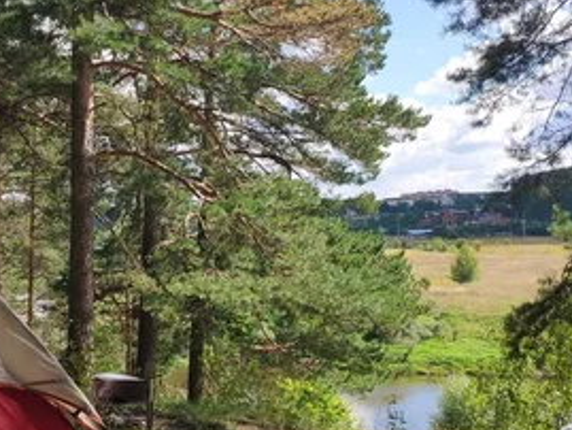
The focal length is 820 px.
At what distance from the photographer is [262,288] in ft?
32.2

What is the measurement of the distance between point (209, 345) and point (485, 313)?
109 ft

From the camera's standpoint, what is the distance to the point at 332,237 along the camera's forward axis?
11910 millimetres

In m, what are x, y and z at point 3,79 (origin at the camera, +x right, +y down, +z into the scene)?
(-3.92, -1.87, 11.10)

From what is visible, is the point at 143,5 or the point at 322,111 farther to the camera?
the point at 322,111

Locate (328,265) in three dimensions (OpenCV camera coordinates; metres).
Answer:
(0.55, 0.66, 10.84)

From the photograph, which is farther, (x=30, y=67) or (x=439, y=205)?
(x=439, y=205)

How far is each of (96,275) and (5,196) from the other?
7.79 m

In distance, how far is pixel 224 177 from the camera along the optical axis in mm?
11602

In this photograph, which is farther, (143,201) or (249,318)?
(143,201)

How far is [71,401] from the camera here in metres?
3.48

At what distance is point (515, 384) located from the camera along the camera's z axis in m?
12.0

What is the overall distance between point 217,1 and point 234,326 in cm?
440

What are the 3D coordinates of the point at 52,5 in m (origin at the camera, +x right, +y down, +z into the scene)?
(-2.62, -2.34, 8.99)

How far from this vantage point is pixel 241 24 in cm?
1133

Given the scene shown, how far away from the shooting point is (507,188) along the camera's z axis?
24.4 ft

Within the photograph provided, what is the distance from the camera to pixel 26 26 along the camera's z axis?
9.18 meters

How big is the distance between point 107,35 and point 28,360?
5765 mm

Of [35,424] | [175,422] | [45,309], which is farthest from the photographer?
[45,309]

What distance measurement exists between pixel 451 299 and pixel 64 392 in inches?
2033

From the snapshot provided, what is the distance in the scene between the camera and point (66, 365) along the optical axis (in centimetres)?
897

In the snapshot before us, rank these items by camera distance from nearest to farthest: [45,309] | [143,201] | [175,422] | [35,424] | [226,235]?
[35,424] → [175,422] → [226,235] → [143,201] → [45,309]

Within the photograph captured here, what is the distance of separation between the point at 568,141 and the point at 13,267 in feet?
61.8
